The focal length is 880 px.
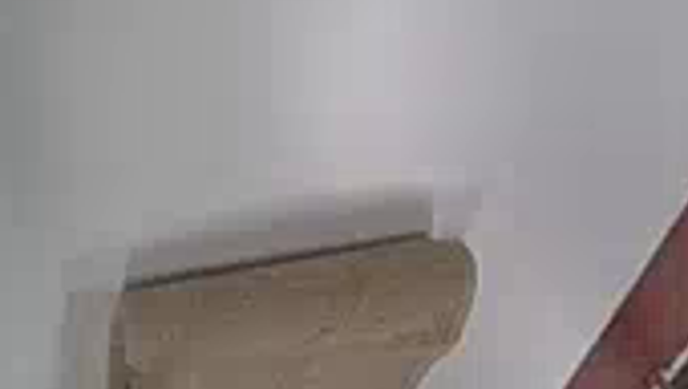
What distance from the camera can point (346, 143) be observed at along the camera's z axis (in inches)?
14.26

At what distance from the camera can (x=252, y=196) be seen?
0.36 metres

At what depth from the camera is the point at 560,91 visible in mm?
409

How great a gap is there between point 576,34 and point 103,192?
213 mm

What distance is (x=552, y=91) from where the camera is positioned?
406 mm

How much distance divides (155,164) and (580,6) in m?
0.19

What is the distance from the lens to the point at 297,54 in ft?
1.04

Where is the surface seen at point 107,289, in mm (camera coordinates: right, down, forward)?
(-96, 38, 356)

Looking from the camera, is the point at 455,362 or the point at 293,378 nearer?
the point at 293,378

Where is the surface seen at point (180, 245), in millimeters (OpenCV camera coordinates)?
(-67, 21, 358)

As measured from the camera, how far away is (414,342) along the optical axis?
0.44 meters

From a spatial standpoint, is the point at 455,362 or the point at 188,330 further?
the point at 455,362

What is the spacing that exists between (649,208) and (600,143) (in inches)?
4.09

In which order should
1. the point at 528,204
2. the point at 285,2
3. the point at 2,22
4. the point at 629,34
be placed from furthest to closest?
the point at 528,204 > the point at 629,34 > the point at 285,2 > the point at 2,22

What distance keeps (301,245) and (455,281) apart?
0.08 metres

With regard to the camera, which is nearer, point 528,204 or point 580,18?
point 580,18

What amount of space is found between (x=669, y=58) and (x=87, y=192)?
11.37 inches

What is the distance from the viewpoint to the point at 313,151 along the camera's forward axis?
357mm

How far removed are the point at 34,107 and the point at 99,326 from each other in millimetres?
122

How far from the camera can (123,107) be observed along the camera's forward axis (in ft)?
0.97

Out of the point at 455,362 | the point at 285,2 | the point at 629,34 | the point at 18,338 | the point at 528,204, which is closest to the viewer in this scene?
the point at 285,2

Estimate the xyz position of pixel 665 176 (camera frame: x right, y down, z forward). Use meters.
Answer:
(0.192, -0.011, 0.521)

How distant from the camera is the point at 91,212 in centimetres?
32.3
